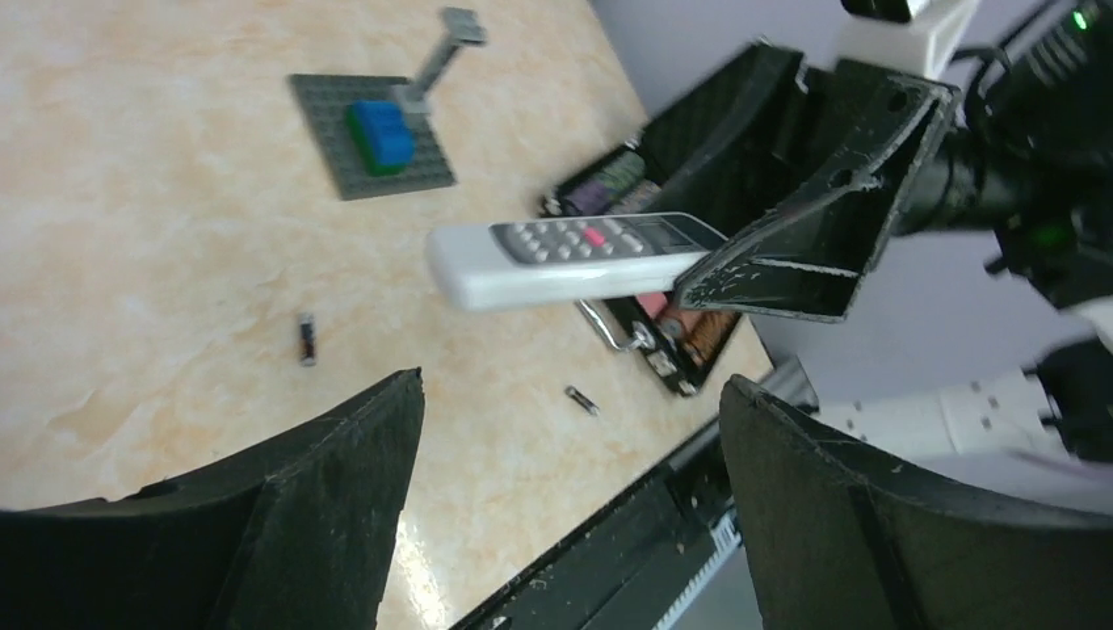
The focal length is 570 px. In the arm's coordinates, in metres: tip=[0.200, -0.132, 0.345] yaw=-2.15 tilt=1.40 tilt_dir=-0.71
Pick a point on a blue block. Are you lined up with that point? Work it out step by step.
Blue block: pixel (381, 131)
Where the gripper would land if lowered straight down: (269, 524)
Error right in the picture ≈ 0.005 m
Error up in the picture ≈ 0.327 m
Picture right, in the arm's axes = (cos(yaw), sin(yaw)) = (cos(-2.15), sin(-2.15)) = (-0.547, -0.837)
Picture up, in the arm's axes = (-sin(yaw), cos(yaw)) = (0.837, -0.547)
Move = error right × picture right + error up × picture up = 0.005 × (-0.547, -0.837) + 0.327 × (0.837, -0.547) = (0.271, -0.183) m
Goal = tip + move = (0.200, -0.132) + (0.271, -0.183) = (0.471, -0.315) m
Distance to move = √(0.271² + (-0.183)²) = 0.327 m
Lined up (within 0.02 m)? 0.327 ≥ 0.02, so no
